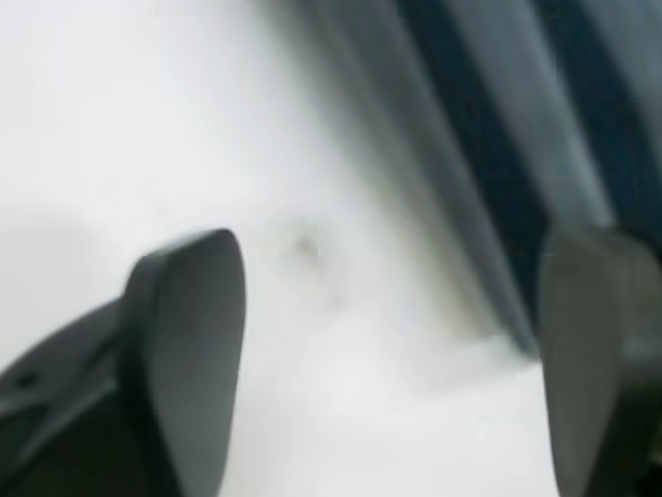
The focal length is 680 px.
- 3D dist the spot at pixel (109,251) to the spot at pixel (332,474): 0.09 m
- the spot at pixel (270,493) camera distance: 0.20 m
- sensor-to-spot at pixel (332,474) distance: 0.20 m
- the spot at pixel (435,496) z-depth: 0.19 m
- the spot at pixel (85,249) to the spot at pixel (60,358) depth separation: 0.12 m
